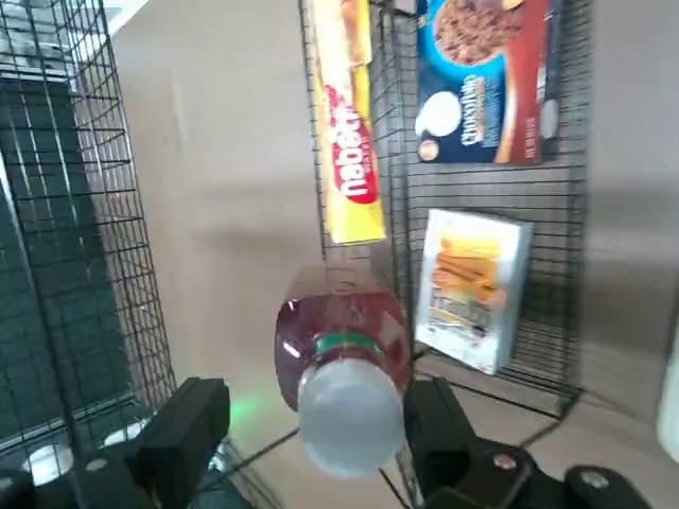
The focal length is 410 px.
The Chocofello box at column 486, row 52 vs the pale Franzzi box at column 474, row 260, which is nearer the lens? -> The Chocofello box
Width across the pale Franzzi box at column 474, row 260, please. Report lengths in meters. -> Approx. 0.103 m
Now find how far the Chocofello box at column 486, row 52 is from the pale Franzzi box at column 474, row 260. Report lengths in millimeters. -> Approx. 189 mm
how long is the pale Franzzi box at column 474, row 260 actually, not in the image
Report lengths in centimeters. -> Approx. 15.7 cm
